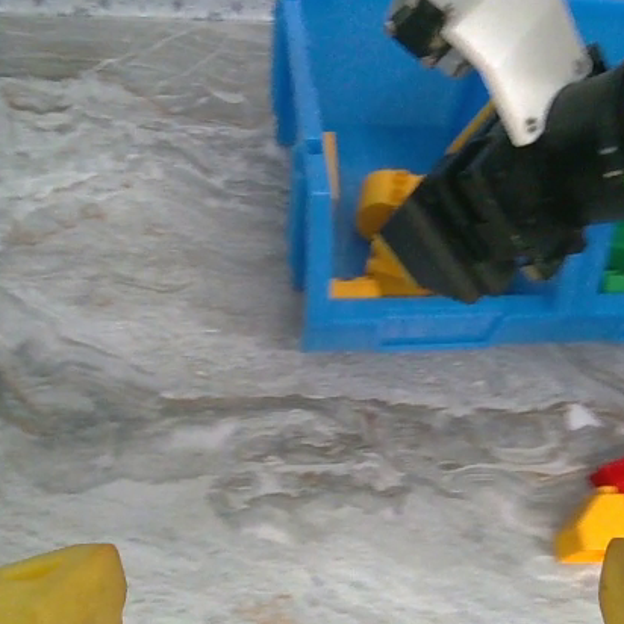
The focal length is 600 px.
Would the yellow lego at (x=608, y=517) mostly fit inside a crop of the image's right half?
yes
To approach the yellow lego at (x=608, y=517) from its side facing toward the gripper, should you come in from the left or right, in the camera's view?
left
